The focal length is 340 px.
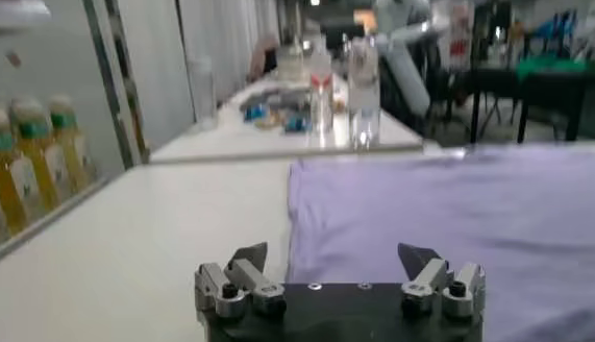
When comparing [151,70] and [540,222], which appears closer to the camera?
[540,222]

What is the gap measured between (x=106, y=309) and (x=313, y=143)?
0.371m

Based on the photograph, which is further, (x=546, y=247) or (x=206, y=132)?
(x=206, y=132)

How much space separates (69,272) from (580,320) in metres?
0.405

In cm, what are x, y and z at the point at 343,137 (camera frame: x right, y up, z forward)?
(7.8, 5.7, 57.8)

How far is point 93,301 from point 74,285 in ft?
0.120

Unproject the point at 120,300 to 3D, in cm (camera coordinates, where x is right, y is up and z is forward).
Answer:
(-14.2, -10.4, 28.0)

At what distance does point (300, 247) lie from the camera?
1.025 ft

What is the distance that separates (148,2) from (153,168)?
88.03 inches

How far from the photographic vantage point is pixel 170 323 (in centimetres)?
25.3

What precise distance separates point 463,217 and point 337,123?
1.177ft

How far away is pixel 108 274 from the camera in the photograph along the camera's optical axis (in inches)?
12.30

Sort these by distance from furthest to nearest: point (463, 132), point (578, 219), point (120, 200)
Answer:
point (463, 132)
point (120, 200)
point (578, 219)

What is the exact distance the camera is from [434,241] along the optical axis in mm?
301

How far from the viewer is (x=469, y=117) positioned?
9.961ft

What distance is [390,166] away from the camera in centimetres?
44.3

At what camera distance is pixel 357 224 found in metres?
0.338

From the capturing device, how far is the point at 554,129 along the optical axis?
256.9 centimetres

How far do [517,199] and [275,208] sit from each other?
256 millimetres

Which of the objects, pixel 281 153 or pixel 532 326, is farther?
pixel 281 153

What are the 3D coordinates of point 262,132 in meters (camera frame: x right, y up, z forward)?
(-0.065, 0.070, 0.638)

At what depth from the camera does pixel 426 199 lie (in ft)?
1.201

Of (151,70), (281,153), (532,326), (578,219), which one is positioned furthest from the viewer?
(151,70)
